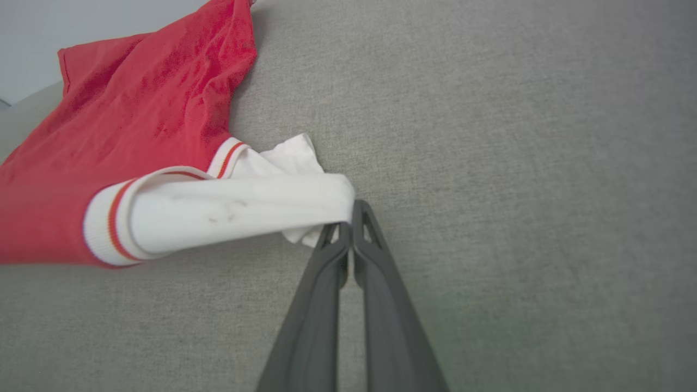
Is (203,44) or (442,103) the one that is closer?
(442,103)

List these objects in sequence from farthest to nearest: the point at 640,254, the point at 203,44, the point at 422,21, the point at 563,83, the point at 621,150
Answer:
1. the point at 203,44
2. the point at 422,21
3. the point at 563,83
4. the point at 621,150
5. the point at 640,254

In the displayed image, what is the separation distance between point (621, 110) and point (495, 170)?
81 millimetres

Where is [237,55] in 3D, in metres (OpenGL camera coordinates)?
(-0.101, 0.127, -0.243)

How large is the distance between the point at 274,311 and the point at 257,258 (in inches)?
1.25

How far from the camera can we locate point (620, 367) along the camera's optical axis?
0.099m

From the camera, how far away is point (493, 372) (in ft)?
0.367

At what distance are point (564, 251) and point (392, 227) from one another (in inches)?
3.23

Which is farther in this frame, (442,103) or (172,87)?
(172,87)

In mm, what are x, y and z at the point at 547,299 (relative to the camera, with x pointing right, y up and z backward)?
(91, -48, -116)

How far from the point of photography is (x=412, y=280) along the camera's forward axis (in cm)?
13.3

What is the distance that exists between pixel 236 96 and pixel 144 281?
0.155m

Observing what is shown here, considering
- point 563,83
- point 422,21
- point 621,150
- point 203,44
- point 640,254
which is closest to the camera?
point 640,254

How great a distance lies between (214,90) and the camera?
0.691 feet

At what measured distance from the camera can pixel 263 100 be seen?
0.212 meters

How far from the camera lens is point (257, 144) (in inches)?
7.50

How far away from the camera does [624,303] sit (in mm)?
107

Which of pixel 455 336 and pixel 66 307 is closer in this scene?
pixel 455 336

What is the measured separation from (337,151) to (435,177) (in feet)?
0.207

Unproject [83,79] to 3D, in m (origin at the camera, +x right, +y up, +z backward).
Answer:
(-0.297, 0.128, -0.282)

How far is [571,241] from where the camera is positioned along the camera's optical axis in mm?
122

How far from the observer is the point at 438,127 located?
0.539ft

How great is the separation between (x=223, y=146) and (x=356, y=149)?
0.285 ft
